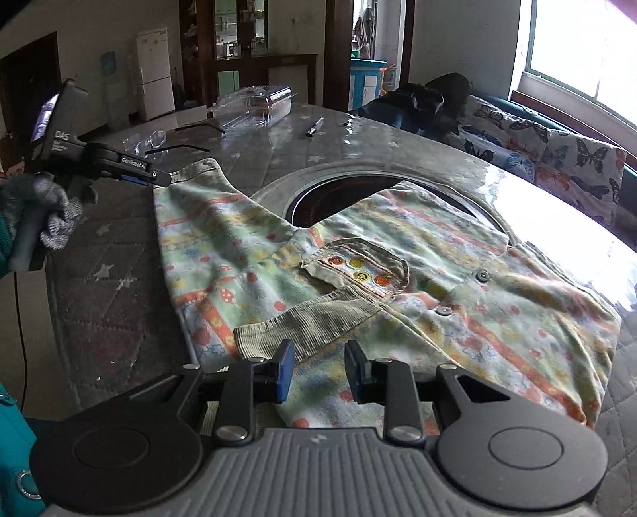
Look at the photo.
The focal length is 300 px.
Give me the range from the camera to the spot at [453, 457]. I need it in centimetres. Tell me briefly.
4.5 cm from the camera.
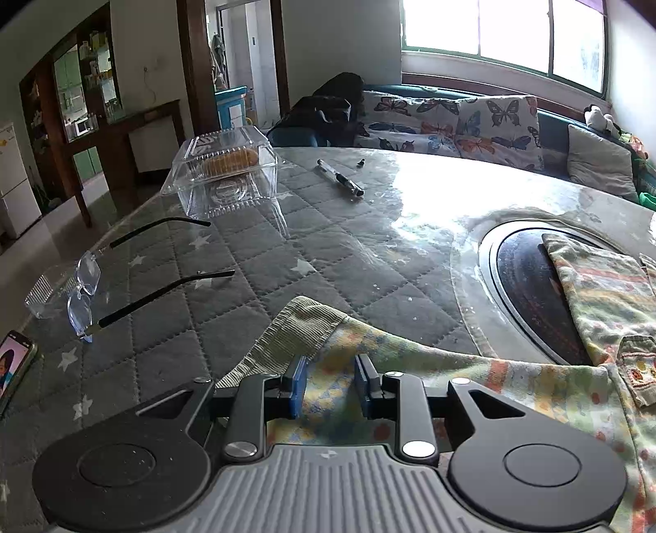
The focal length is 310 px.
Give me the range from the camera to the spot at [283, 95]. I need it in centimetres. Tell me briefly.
181.4 cm from the camera.
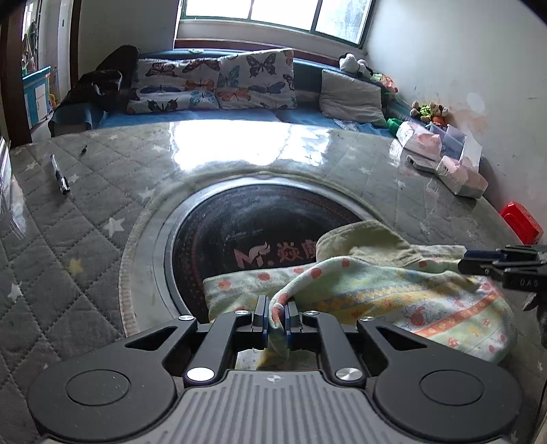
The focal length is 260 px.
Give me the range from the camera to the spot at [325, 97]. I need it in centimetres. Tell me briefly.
177.5 cm from the camera.
